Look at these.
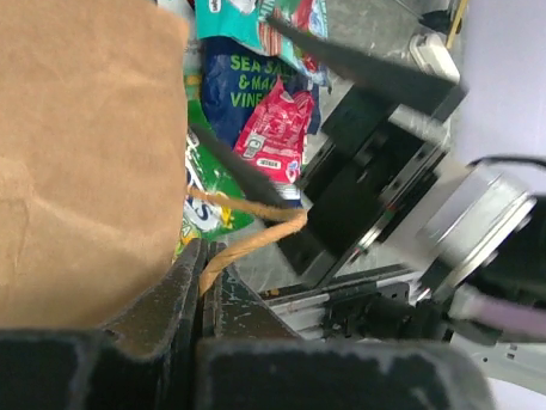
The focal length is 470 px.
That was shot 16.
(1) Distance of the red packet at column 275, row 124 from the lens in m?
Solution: 0.451 meters
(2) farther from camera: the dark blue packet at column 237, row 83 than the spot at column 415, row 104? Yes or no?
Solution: Yes
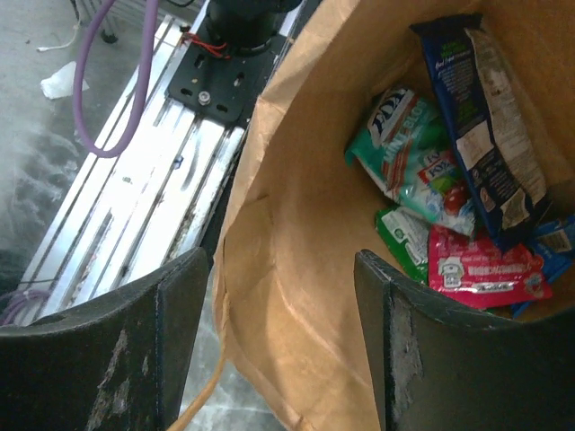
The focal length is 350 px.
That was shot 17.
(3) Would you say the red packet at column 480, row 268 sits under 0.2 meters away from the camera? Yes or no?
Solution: No
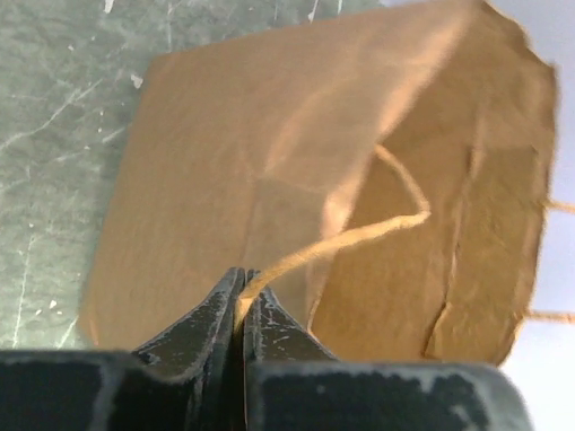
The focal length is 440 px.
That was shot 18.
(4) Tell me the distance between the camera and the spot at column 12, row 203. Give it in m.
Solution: 0.356 meters
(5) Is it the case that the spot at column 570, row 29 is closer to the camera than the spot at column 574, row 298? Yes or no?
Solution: Yes
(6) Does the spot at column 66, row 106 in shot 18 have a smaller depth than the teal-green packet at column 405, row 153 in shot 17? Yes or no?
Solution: No
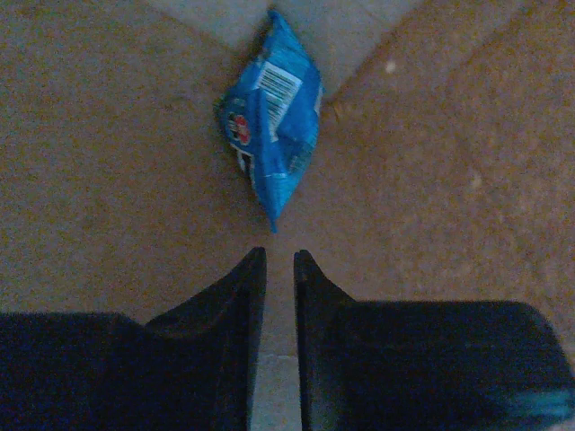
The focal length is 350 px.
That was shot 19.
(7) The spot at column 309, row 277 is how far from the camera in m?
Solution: 0.105 meters
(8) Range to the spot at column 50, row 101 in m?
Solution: 0.143 meters
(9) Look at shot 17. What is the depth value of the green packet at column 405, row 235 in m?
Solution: 0.314 meters
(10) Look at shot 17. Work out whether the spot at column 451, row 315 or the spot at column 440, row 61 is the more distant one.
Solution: The spot at column 440, row 61
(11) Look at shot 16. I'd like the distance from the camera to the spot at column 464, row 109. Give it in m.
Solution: 0.891 meters
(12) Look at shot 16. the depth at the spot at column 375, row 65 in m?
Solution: 0.258 meters
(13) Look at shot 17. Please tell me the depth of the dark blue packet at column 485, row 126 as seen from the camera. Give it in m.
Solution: 0.282 meters
